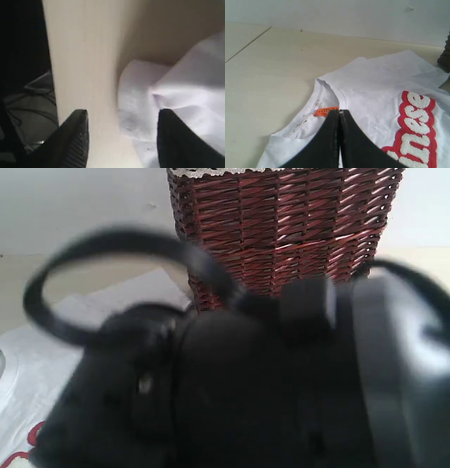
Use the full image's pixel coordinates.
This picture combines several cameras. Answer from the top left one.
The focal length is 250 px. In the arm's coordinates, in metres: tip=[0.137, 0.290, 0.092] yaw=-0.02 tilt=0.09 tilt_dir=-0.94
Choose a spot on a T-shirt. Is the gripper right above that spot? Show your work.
T-shirt: pixel (215, 83)
Going straight down, the gripper lands at: (115, 49)
Offset right in the picture ~ 0.078 m
Offset up in the picture ~ -0.020 m
Picture right, in the arm's axes = (cos(yaw), sin(yaw)) = (cos(-0.02), sin(-0.02)) = (1.000, -0.020)
Picture up, in the arm's axes = (-sin(yaw), cos(yaw)) = (0.020, 1.000)
Move = offset right * picture right + offset up * picture up = 0.078 * (1.000, -0.020) + (-0.020) * (0.020, 1.000) = (0.078, -0.022) m
New position = tip + move = (0.137, 0.290) + (0.078, -0.022) = (0.215, 0.268) m
Length of the move = sqrt(0.078**2 + (-0.022)**2) = 0.081 m
Lined up (within 0.02 m)? 0.081 >= 0.02, so no
